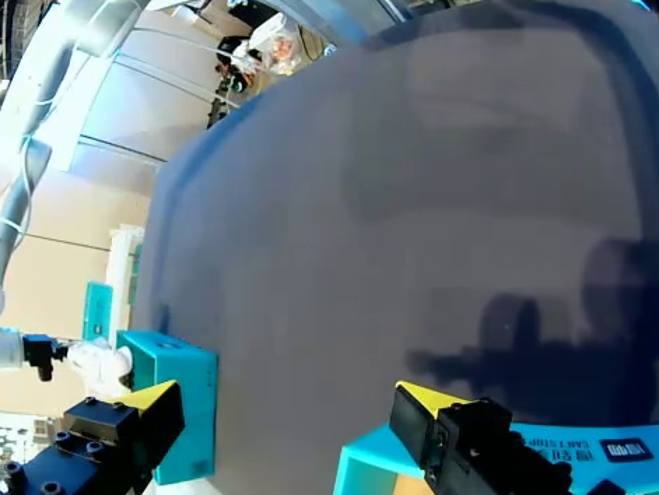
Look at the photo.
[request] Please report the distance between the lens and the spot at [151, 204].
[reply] 104.0 cm.
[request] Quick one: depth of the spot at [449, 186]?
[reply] 34.6 cm.
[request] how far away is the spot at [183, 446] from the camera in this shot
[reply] 44.2 cm.
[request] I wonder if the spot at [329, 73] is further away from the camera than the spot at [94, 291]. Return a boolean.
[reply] False
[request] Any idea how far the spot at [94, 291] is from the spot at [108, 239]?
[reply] 64.1 cm.
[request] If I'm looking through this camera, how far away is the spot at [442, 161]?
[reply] 35.7 cm.
